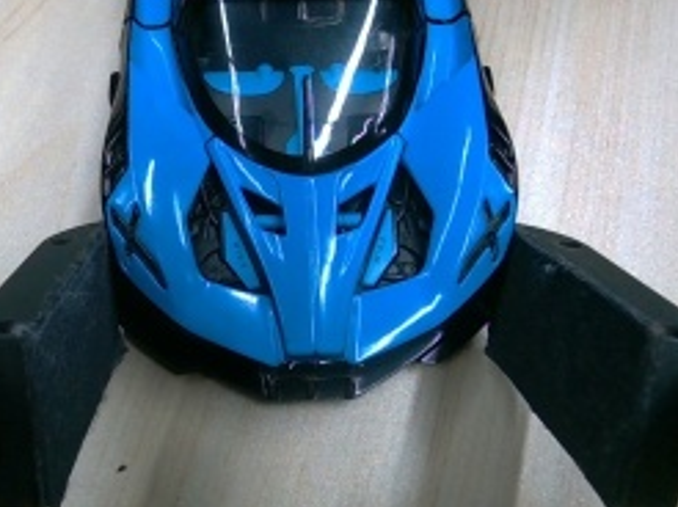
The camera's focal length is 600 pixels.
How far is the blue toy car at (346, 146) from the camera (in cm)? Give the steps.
Real size ≈ 6.1 cm
Opposite edges: (106, 146), (511, 146)
Size in pixels = 511 − 106 = 405 px
Distance from the camera = focal length × real size ÷ size in pixels = 600 × 6.1 ÷ 405 = 9.0 cm
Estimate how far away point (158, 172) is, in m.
0.087
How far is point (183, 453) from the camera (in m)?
0.100
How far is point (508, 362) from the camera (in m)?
0.089
